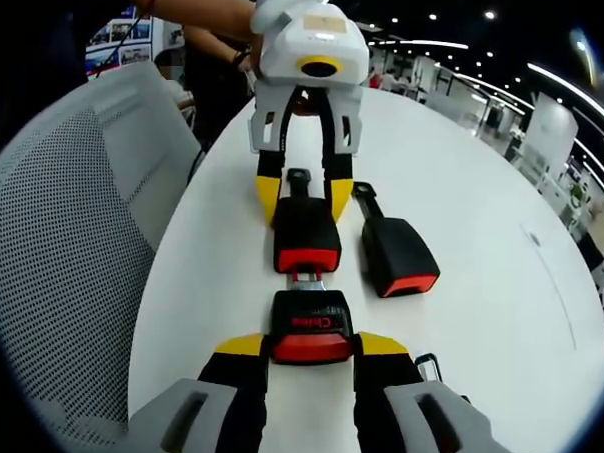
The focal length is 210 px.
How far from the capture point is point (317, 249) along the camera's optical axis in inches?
5.91

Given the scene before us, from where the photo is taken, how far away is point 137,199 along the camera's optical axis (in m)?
0.196

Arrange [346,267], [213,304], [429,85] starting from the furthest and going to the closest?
[429,85] → [346,267] → [213,304]

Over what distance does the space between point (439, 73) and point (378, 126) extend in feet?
20.090

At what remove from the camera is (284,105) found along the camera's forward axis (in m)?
0.149

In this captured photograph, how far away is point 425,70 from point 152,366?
21.760 feet

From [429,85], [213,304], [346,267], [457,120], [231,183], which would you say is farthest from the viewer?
[429,85]

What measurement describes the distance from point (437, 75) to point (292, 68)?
6.489 metres

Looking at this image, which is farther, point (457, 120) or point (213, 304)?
point (457, 120)

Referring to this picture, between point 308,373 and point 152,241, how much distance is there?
0.707ft

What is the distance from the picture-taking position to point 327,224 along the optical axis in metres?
0.171

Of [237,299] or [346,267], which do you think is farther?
[346,267]

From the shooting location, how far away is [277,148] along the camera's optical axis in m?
0.166

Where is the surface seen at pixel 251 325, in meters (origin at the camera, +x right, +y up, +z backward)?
(-0.036, -0.070, -0.136)

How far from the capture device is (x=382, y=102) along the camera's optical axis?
795 mm

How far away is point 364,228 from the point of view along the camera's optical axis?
0.622ft

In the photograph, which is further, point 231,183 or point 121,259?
point 231,183

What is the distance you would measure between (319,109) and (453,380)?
0.261 meters

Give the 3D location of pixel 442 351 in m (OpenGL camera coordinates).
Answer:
(0.114, -0.101, -0.122)

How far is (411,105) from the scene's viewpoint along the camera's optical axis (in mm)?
936

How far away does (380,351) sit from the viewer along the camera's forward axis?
0.259 feet

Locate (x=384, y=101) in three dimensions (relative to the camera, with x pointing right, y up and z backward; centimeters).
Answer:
(39.4, 60.4, -83.8)

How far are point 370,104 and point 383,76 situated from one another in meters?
4.745
